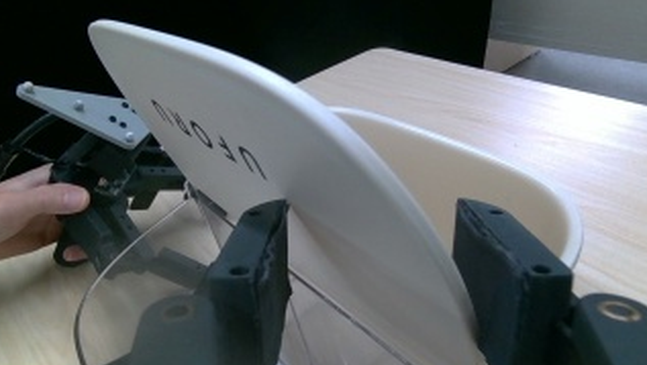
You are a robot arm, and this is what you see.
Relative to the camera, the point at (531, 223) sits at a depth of 158 millimetres.
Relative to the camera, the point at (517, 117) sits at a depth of 467 millimetres.
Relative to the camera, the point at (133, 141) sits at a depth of 297 millimetres.
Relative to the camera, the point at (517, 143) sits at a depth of 427 millimetres.
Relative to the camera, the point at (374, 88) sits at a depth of 589 millimetres.
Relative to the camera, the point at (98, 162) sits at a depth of 314 millimetres.
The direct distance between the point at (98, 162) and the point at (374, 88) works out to 371 millimetres.
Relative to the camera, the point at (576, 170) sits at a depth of 378 millimetres.
